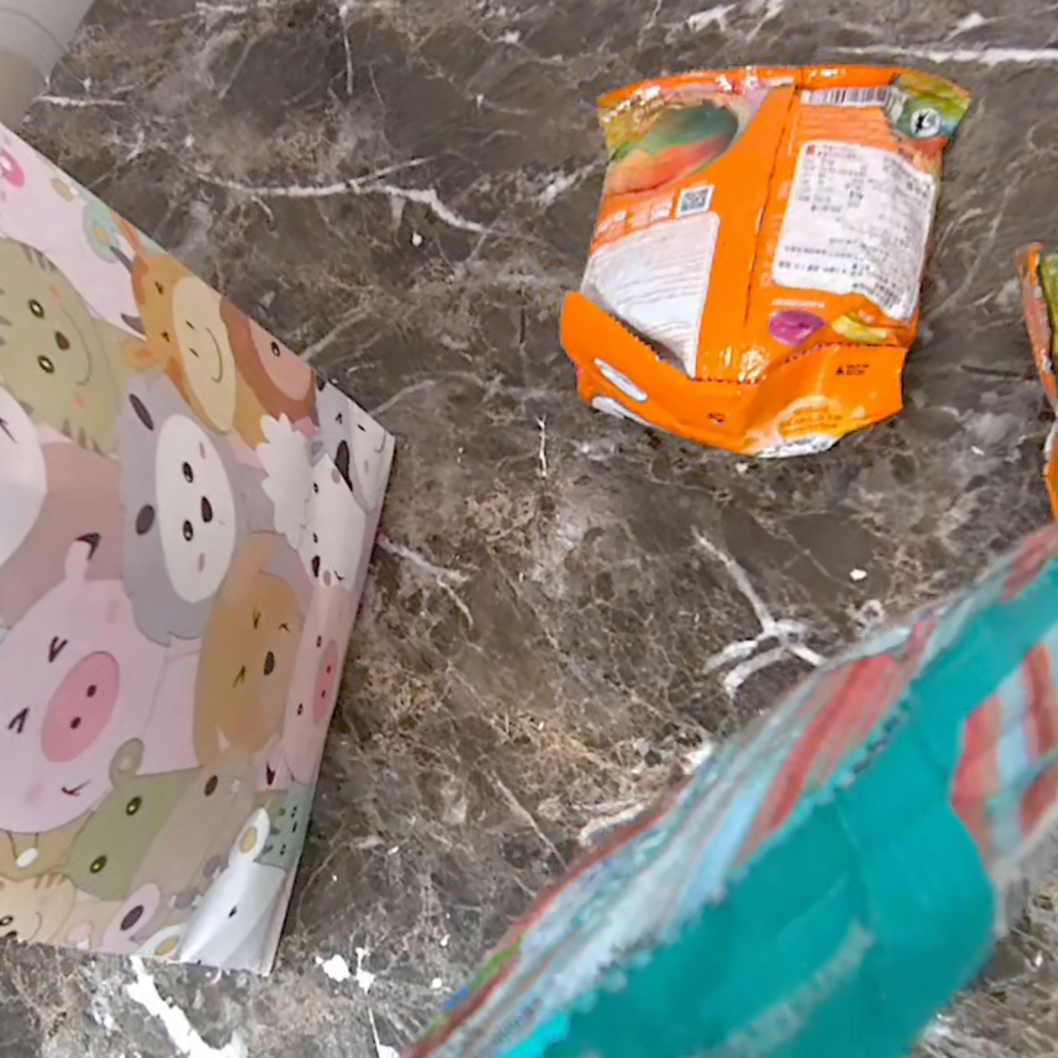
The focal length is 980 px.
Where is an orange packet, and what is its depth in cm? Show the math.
Position in the image: (742, 315)
Endpoints: (598, 221), (921, 278)
Size in pixels = √((921 - 598)² + (278 - 221)²) = 328 px
Physical size ≈ 11.2 cm
Distance = focal length × physical size / size in pixels = 980 × 11.2 / 328 = 33.5 cm
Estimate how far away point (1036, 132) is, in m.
0.341
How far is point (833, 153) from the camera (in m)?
0.331
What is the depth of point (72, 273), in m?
0.248
